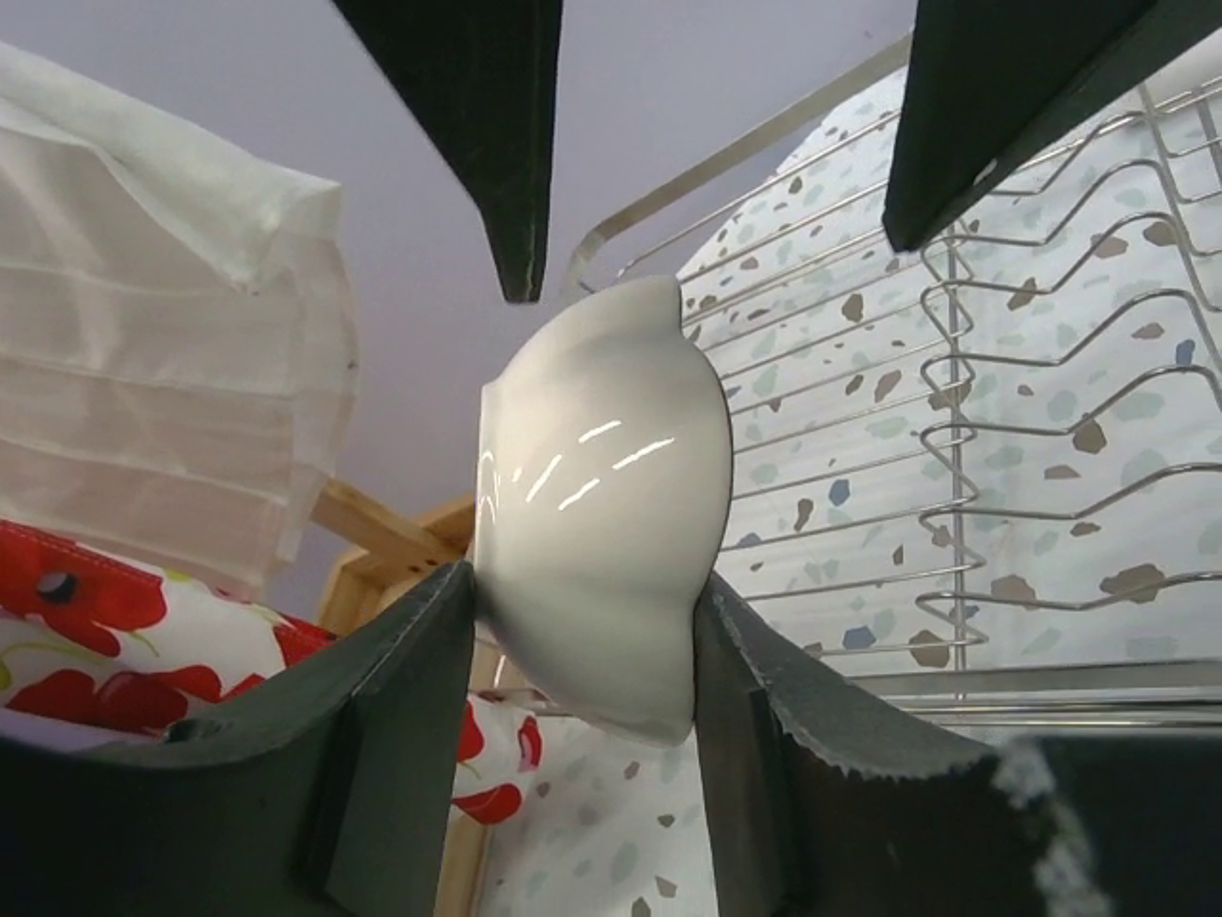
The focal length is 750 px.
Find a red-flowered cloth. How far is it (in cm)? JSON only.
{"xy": [117, 644], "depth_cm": 23.3}
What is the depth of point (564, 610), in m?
0.13
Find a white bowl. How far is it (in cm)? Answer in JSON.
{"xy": [604, 421], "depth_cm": 12.5}
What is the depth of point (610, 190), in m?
0.60
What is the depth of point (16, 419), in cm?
32.6
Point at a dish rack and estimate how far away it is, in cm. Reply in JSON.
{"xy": [978, 419], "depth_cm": 34.8}
